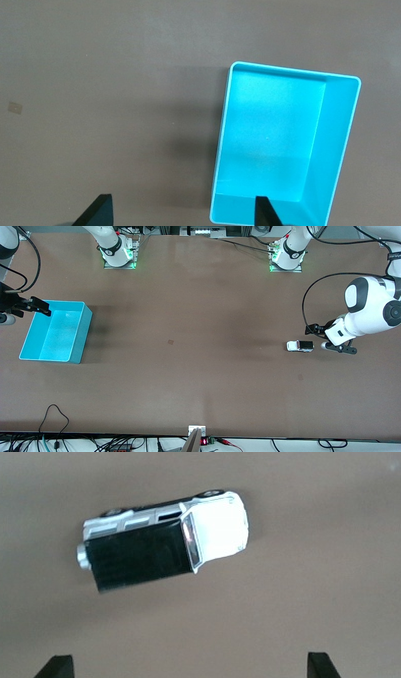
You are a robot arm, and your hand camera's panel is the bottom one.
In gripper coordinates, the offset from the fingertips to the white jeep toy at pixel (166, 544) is 2.7 centimeters to the left, 2.9 centimeters up and 12.5 centimeters forward.
